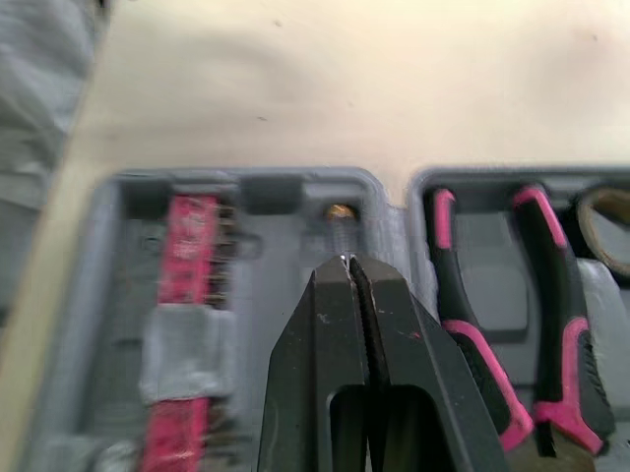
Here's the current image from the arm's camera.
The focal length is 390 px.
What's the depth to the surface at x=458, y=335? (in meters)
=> ~0.136 m
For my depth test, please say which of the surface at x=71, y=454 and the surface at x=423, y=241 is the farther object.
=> the surface at x=423, y=241
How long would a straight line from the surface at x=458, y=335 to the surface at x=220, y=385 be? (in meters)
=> ~0.084 m
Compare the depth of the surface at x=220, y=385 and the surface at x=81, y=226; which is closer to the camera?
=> the surface at x=220, y=385
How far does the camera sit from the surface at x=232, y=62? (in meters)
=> ~0.212 m
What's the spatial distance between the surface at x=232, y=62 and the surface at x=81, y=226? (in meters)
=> ~0.117 m
